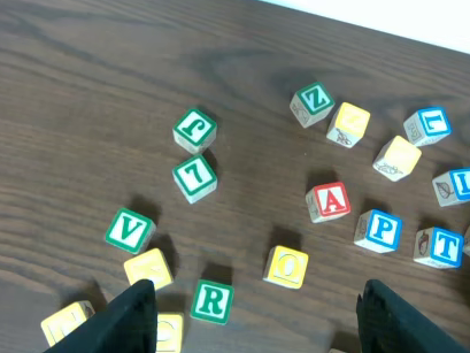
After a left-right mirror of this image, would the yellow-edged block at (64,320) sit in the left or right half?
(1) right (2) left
1
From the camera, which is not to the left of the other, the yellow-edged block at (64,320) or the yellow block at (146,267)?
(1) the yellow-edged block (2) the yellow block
2
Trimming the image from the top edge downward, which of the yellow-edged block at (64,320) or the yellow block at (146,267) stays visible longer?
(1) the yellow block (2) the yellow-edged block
2
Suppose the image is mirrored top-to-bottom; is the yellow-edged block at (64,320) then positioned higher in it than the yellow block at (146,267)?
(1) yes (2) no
1
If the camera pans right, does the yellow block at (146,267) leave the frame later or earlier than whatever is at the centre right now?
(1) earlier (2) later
1
